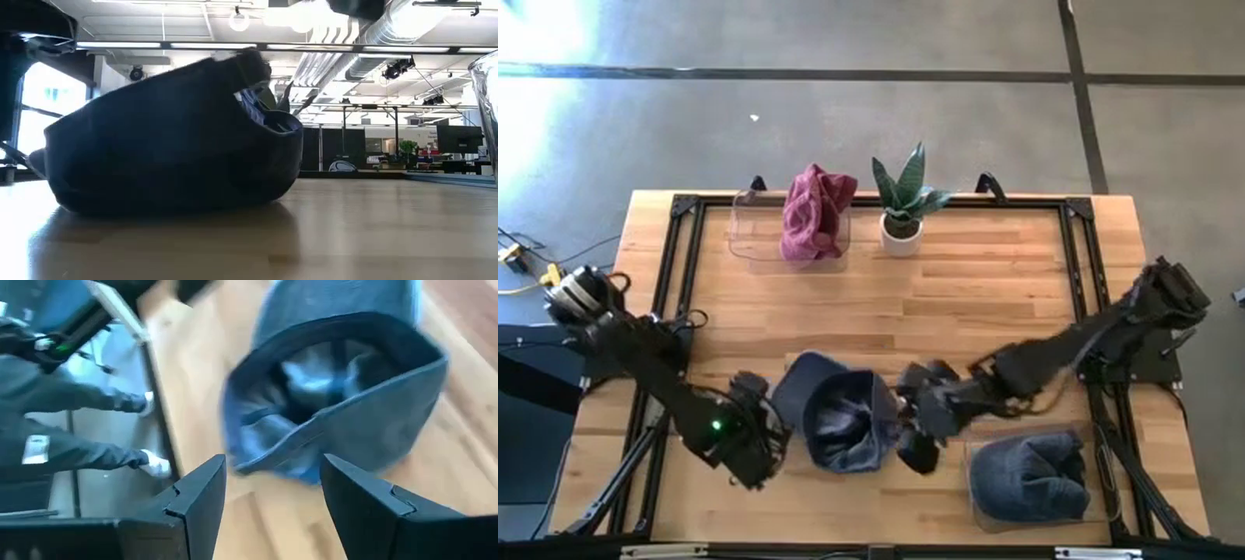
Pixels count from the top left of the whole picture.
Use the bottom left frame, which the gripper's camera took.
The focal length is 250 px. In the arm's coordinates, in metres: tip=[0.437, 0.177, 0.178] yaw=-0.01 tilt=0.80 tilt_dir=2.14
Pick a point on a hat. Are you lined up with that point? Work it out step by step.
Hat: at (335, 397)
Where the gripper would land if lowered straight down: (348, 481)
Gap right in the image ≈ -0.001 m
Gap up in the image ≈ 0.084 m
Image right, in the arm's axes = (cos(yaw), sin(yaw)) = (cos(-0.01), sin(-0.01)) = (1.000, -0.010)
Image up, in the arm's axes = (-sin(yaw), cos(yaw)) = (0.010, 1.000)
Move = gap right * image right + gap up * image up = -0.001 * (1.000, -0.010) + 0.084 * (0.010, 1.000) = (0.000, 0.084) m
Target = tip + move = (0.437, 0.177) + (0.000, 0.084) = (0.437, 0.261) m
Length of the move = sqrt(0.000^2 + 0.084^2) = 0.084 m
Lined up (within 0.02 m)? 0.084 >= 0.02, so no
